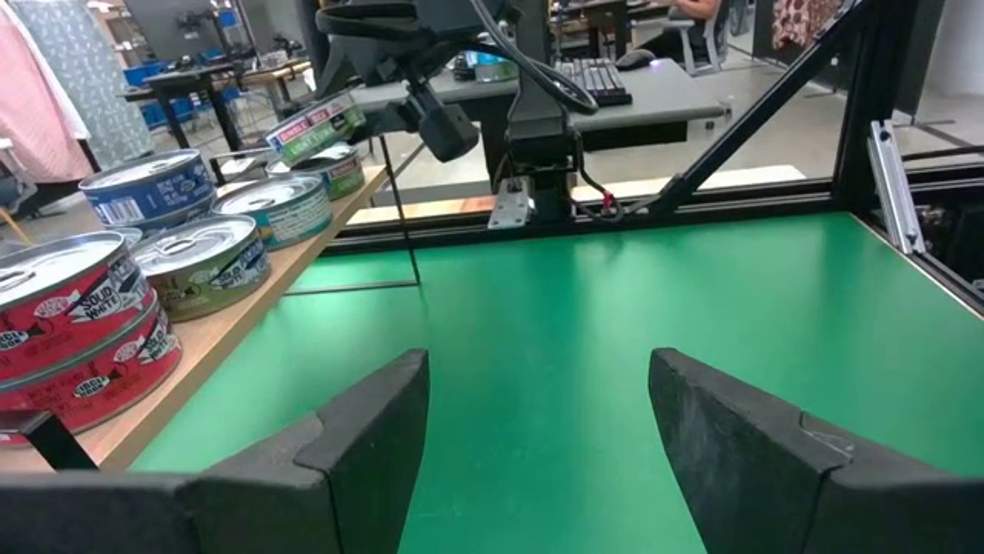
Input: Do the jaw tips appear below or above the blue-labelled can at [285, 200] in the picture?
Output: Below
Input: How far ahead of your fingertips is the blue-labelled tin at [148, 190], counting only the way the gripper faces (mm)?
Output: 262
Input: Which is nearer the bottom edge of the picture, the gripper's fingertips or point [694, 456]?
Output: Point [694, 456]
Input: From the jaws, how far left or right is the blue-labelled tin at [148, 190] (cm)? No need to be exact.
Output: left by 26
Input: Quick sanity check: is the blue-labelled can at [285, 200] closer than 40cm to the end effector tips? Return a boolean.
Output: True
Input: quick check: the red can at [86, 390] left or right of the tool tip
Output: left
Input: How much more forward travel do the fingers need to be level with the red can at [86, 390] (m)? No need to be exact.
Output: 0.08
